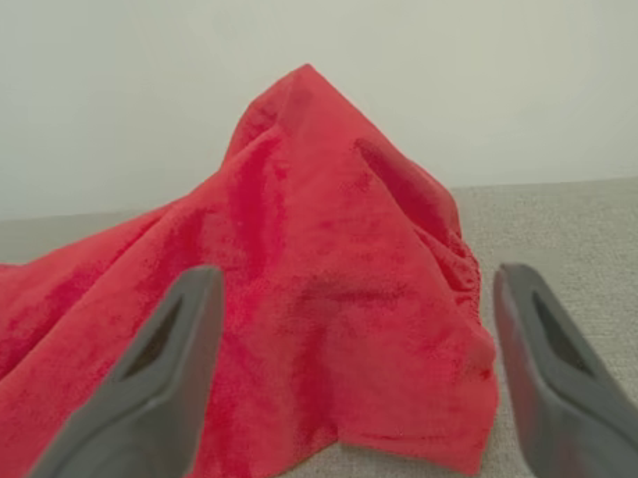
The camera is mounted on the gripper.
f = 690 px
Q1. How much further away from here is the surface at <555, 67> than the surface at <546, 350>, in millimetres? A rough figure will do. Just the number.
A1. 419

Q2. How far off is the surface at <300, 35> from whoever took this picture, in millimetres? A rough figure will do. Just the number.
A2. 525

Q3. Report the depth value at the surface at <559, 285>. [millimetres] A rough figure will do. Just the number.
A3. 302

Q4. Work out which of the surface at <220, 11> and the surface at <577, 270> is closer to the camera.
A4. surface at <577, 270>

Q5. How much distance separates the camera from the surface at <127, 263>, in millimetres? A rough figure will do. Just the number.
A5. 222

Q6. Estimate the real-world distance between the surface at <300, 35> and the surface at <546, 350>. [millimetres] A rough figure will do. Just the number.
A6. 474

